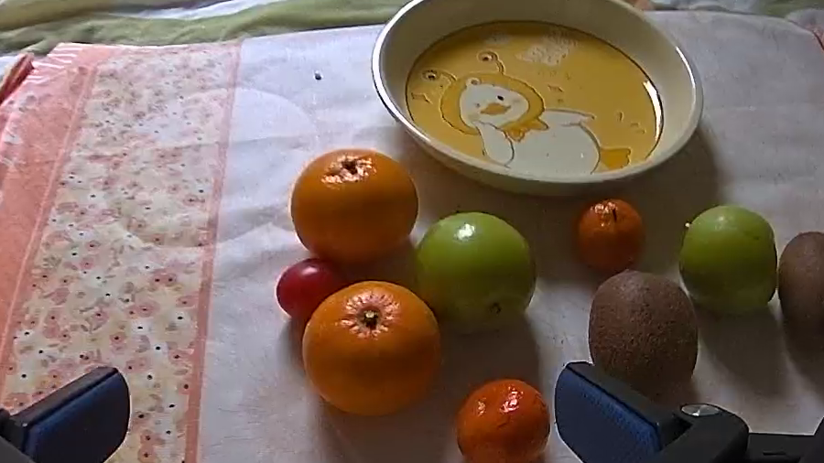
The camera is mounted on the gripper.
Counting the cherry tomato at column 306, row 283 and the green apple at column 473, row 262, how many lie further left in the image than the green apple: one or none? One
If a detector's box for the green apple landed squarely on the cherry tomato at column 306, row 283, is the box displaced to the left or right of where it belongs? Left
